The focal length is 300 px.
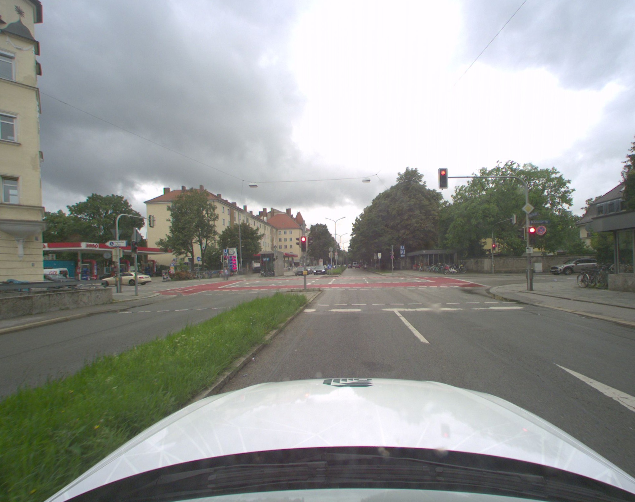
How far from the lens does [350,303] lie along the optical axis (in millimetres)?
11374

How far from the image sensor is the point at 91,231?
6909cm

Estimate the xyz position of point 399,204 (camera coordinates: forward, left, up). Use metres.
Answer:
(53.41, -15.08, 8.20)

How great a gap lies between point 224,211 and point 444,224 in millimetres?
49678

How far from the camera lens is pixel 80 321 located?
10.4 metres

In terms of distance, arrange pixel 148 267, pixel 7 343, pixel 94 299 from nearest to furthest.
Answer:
pixel 7 343 < pixel 94 299 < pixel 148 267

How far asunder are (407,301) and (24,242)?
75.0ft

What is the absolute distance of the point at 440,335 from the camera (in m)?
5.82

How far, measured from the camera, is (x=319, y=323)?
24.8 feet

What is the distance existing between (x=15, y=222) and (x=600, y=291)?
29.7 metres

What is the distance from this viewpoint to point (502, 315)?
7.86 m

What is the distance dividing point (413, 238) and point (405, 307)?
45133mm

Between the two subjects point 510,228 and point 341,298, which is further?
point 510,228

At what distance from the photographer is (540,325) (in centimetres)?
652

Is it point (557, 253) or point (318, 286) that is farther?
point (557, 253)

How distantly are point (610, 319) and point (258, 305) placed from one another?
8845 mm

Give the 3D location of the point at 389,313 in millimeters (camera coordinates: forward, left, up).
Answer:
(8690, -2197, -1862)

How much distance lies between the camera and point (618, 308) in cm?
788

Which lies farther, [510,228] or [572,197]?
[510,228]

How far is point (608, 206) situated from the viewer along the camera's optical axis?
42475 millimetres

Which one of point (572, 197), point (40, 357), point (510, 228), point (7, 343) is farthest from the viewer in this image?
point (510, 228)

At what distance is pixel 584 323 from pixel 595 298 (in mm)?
4556

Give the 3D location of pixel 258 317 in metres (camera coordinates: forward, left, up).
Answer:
(6.57, 1.24, -1.42)
